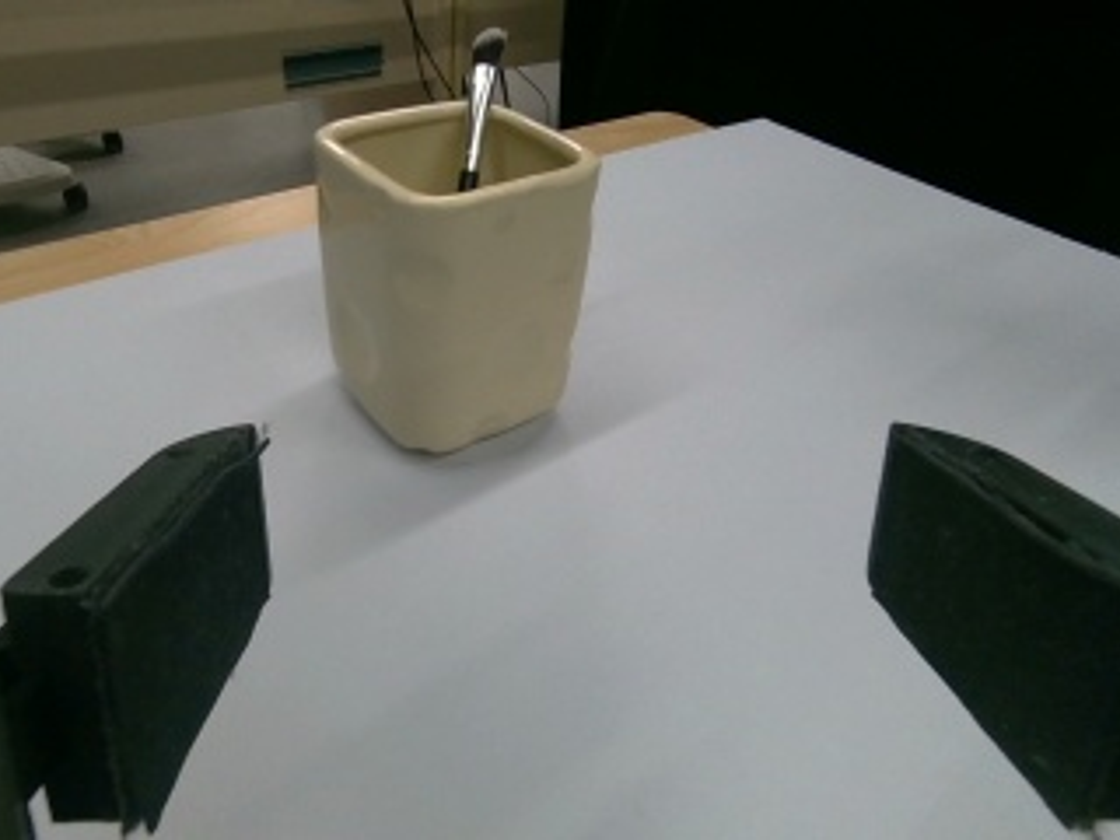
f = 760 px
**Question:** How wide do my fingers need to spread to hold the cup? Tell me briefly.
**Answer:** Around 3.8 inches across.

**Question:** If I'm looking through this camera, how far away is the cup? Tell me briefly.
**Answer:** 9.6 inches or so.

